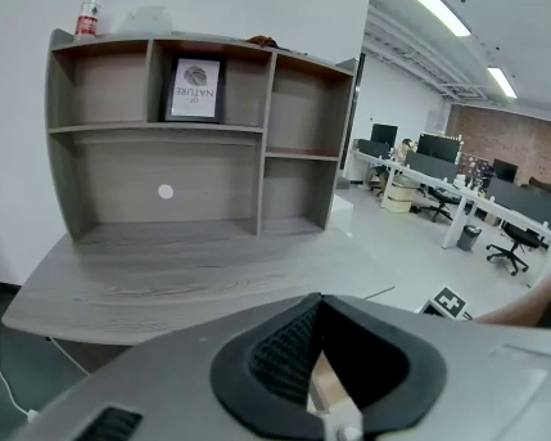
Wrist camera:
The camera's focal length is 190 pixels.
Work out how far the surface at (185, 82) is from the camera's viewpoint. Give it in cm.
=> That's 46.7 cm.
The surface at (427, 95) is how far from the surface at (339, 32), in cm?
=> My estimate is 446.7 cm.
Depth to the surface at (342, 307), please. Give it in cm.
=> Its depth is about 9.1 cm.
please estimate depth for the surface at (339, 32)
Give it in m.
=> Around 0.479 m.
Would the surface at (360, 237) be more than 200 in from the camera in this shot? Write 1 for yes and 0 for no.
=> 0
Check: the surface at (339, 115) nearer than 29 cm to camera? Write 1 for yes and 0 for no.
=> 0
